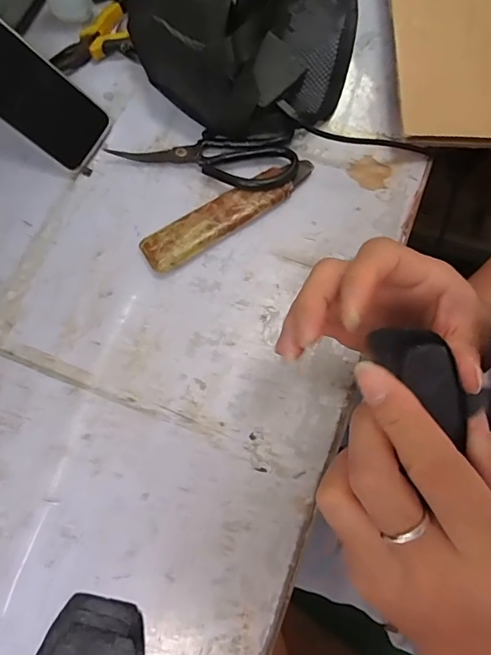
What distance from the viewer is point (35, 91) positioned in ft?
1.35

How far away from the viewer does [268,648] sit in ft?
1.15

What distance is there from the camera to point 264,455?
38.4cm

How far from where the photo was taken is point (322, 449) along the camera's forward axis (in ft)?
1.27

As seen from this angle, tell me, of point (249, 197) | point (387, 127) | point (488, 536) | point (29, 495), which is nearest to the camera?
point (488, 536)

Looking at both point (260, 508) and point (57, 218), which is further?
point (57, 218)

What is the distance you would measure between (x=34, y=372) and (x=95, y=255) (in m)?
0.12

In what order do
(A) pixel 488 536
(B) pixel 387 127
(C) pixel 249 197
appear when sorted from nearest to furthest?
1. (A) pixel 488 536
2. (C) pixel 249 197
3. (B) pixel 387 127

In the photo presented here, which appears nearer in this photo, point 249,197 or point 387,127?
point 249,197

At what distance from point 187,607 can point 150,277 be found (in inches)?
11.23

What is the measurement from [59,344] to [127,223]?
135 millimetres

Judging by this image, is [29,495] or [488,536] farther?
[29,495]

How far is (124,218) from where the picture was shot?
0.44 metres

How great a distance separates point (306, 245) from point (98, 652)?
0.39 metres

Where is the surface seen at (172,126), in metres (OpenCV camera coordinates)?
(-0.077, -0.212, 0.461)

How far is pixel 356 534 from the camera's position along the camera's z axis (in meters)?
0.19

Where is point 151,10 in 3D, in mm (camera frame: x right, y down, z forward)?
(-95, -320, 442)

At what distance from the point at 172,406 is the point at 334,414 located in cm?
14.6

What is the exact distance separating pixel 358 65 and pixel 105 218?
12.73 inches

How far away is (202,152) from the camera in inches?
17.61

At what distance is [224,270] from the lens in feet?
1.40

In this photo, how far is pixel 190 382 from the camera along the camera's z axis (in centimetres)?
39.7

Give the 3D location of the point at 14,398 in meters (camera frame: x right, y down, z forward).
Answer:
(-0.205, 0.063, 0.388)
